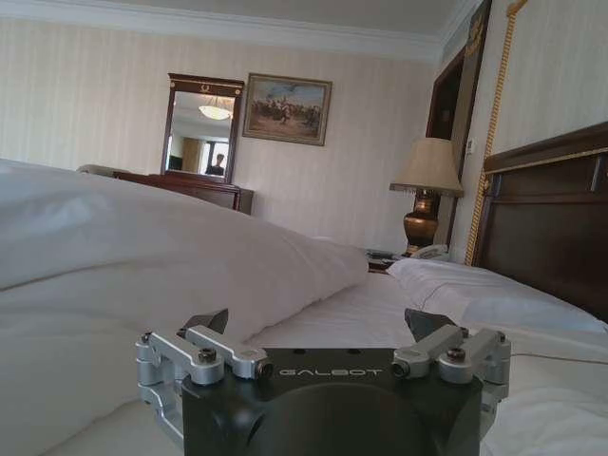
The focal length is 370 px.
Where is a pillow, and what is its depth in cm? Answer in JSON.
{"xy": [469, 294], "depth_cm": 98.7}
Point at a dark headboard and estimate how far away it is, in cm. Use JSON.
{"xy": [543, 230], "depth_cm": 126.1}
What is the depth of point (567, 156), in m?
1.152
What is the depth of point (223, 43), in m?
3.551
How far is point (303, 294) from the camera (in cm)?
84.2
